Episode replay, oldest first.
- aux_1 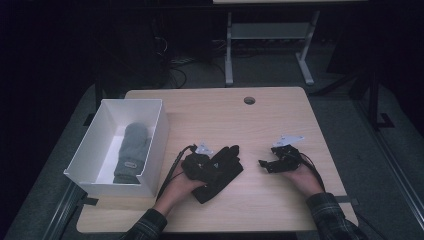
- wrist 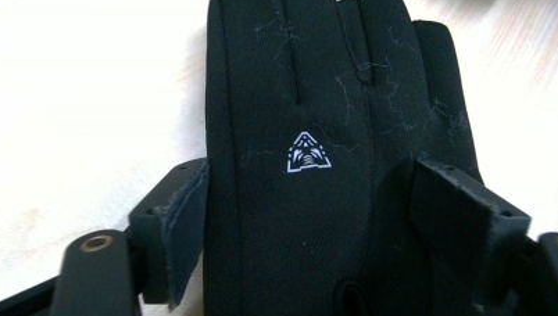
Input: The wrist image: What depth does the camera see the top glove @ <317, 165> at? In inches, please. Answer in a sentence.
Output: That's 3.8 inches.
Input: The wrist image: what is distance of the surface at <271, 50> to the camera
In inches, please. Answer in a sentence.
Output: The depth is 4.4 inches.
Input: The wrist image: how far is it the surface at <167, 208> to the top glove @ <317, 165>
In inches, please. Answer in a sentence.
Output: It's about 1.9 inches.
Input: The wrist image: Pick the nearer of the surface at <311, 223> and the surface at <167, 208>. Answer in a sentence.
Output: The surface at <167, 208> is closer to the camera.
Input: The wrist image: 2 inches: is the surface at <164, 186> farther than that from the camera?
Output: yes
